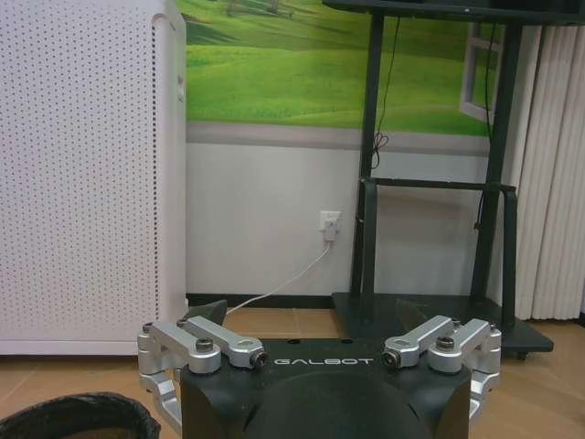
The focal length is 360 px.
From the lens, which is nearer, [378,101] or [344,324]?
[344,324]

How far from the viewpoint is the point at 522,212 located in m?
1.406

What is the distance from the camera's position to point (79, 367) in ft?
3.427

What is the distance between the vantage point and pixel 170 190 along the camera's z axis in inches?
39.32

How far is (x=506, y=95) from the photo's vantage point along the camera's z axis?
1326mm

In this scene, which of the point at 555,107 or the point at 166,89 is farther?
the point at 555,107

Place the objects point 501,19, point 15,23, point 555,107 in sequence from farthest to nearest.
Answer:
point 555,107 → point 501,19 → point 15,23

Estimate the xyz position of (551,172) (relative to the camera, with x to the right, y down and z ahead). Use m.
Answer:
(1.002, -0.198, 1.386)

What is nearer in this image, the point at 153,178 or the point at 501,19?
the point at 153,178

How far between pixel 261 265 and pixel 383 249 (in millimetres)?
521

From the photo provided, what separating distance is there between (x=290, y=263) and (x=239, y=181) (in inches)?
15.79

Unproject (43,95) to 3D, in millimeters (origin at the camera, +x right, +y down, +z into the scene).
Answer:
(-619, -315, 880)

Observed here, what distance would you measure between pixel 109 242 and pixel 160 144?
11.66 inches

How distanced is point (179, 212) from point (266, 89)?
595mm

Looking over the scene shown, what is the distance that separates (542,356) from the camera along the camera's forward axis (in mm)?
1238

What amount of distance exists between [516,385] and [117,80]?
4.595 feet

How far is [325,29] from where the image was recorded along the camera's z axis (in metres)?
1.358

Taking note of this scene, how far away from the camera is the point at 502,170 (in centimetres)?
147.3

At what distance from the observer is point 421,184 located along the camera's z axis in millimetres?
1180

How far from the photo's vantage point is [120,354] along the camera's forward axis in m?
1.014

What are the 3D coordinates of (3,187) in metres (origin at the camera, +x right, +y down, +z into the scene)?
(-0.746, -0.093, 0.912)

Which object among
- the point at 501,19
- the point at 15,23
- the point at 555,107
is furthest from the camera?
the point at 555,107

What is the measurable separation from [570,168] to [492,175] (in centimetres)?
31.0
